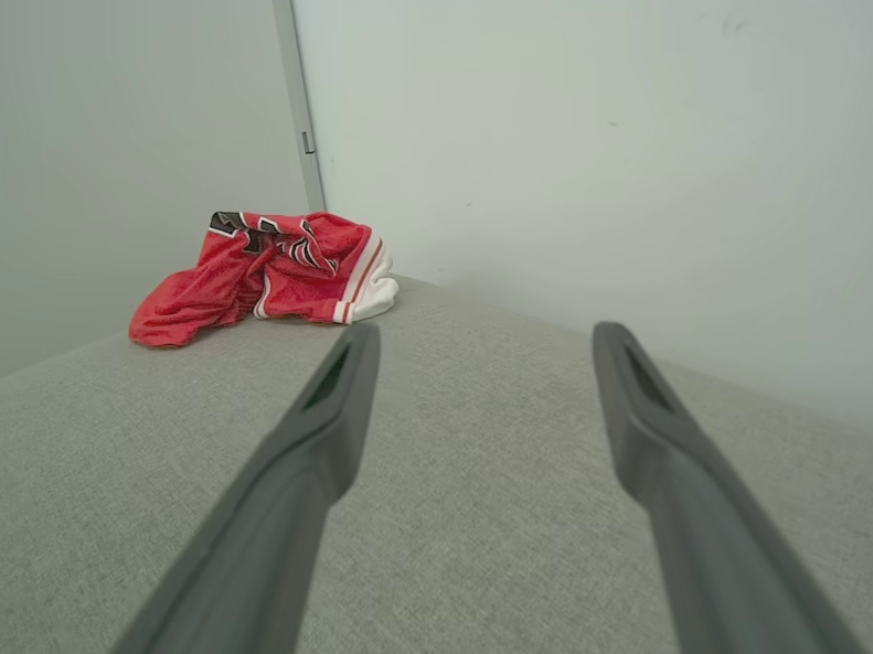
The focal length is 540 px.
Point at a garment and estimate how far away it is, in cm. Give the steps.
Position in the image: (283, 265)
Opposite edges: (159, 284), (388, 253)
Apparent size = sqrt((388 - 159)**2 + (284 - 253)**2) = 231 px
Physical size ~ 21.7 cm
Depth = focal length * physical size / apparent size = 540 * 21.7 / 231 = 50.7 cm
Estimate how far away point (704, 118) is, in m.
0.504
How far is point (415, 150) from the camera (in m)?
0.765
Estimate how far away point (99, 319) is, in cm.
73.6
